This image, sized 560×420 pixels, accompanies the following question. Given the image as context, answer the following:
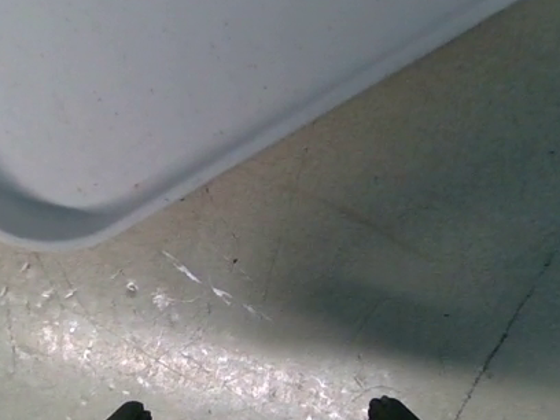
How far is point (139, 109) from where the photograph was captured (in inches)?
5.15

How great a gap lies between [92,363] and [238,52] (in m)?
0.088

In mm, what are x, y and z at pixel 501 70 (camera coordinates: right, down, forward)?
(48, -30, 121)

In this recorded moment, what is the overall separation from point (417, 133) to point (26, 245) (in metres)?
0.102

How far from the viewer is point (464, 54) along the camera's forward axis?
0.397 feet

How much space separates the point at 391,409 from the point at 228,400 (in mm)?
62

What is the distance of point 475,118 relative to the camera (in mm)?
122

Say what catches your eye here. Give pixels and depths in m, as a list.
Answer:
- bare table (500, 262): 0.125 m

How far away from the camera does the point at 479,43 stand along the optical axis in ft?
0.395

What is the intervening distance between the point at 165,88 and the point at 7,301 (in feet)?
0.236

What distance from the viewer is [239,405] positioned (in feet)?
0.448

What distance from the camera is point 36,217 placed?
0.137m

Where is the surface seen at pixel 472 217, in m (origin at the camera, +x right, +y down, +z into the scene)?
(0.044, 0.002, 0.125)

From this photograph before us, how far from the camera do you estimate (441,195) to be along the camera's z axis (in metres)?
0.125

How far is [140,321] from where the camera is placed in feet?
0.450
